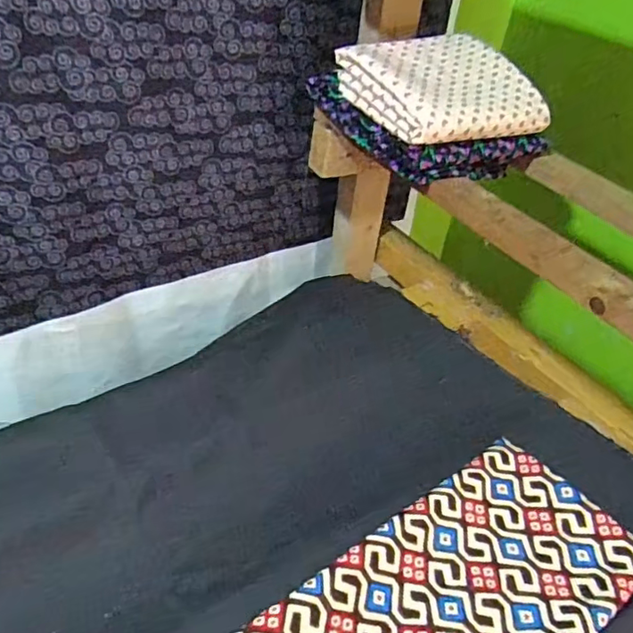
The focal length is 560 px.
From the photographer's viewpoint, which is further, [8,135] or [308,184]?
[308,184]

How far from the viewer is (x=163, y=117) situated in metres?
0.622

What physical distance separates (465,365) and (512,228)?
0.214 meters

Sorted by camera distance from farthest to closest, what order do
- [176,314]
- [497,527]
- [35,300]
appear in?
[176,314] > [35,300] > [497,527]

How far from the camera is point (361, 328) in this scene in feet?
2.205

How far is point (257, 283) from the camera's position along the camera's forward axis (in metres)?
0.850

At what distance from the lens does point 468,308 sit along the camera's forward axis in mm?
727

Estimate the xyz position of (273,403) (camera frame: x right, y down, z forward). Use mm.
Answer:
(-44, 89, 580)

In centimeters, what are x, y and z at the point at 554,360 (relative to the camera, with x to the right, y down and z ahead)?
(27.5, 5.1, 65.4)

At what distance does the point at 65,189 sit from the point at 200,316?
27.2 centimetres

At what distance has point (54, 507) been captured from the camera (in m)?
0.477

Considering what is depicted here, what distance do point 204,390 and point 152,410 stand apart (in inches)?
2.13

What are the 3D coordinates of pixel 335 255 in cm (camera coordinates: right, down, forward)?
(2.8, -8.9, 82.2)

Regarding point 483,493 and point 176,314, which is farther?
point 176,314

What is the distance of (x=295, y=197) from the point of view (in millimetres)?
797

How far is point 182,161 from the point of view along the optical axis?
66.8cm

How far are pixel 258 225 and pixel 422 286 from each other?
243mm

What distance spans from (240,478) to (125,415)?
0.128 meters

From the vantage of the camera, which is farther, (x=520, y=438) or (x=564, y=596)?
(x=520, y=438)

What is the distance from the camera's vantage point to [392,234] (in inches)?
33.20

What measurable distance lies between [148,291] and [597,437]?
555 mm

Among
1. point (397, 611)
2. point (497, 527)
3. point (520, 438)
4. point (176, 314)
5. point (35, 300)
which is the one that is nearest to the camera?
point (397, 611)

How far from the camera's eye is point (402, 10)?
61.7cm
